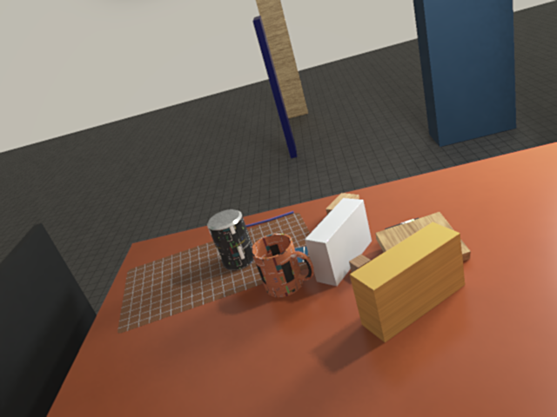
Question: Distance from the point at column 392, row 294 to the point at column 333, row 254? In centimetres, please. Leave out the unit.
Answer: 16.9

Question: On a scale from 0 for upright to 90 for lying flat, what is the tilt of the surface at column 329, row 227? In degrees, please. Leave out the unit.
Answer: 90

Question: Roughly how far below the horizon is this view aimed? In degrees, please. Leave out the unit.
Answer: 28

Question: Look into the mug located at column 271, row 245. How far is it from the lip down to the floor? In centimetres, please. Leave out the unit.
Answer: 8.7

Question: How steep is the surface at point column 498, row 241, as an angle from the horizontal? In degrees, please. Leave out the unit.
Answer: 0

